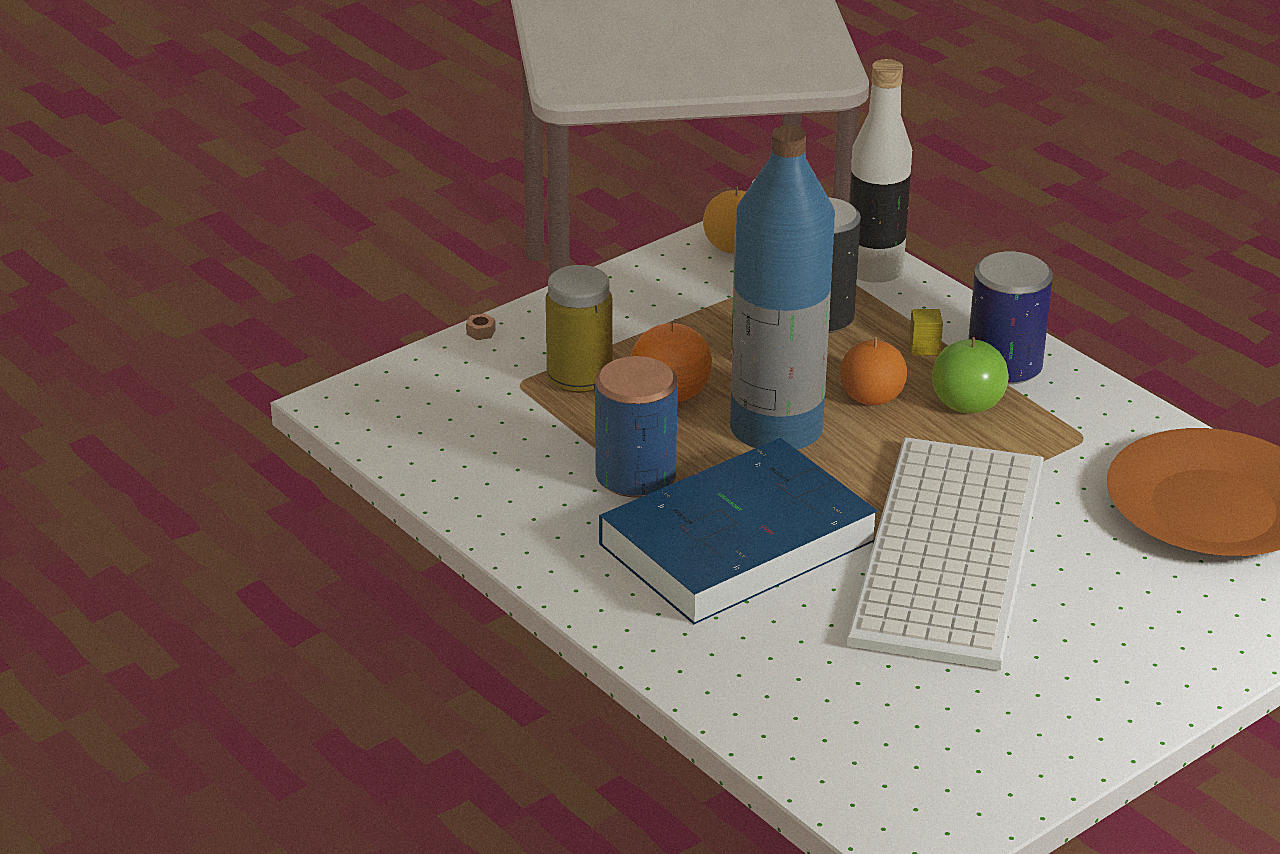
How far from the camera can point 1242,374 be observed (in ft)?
12.343

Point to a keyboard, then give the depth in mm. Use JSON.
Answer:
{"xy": [948, 554], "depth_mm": 2346}

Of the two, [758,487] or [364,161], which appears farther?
[364,161]

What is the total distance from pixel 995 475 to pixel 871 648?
26.6 cm

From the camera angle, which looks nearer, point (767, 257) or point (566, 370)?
point (767, 257)

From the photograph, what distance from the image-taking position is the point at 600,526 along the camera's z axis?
93.30 inches

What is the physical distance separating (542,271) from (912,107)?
0.787m

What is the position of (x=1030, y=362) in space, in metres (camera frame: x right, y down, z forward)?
(0.375, -0.062, 2.584)

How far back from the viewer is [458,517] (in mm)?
2415

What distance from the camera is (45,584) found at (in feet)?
11.010

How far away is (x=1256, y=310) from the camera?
3.900 m

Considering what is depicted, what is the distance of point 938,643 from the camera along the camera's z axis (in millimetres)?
2251

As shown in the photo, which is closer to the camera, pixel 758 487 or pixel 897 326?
pixel 758 487

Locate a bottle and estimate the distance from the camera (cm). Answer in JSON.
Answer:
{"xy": [882, 178], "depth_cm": 268.0}

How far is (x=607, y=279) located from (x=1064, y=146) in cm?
192.5

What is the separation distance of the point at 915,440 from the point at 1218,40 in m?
2.343

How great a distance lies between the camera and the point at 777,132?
2362 millimetres

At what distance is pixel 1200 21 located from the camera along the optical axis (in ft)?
15.331

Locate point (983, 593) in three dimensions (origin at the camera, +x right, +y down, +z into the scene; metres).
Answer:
(0.294, 0.143, 2.306)
